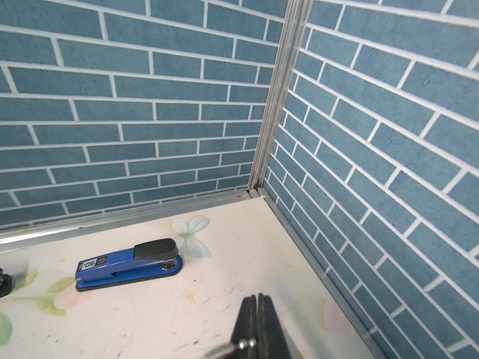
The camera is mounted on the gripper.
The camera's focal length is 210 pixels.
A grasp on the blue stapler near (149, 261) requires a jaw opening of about 2.2 inches.
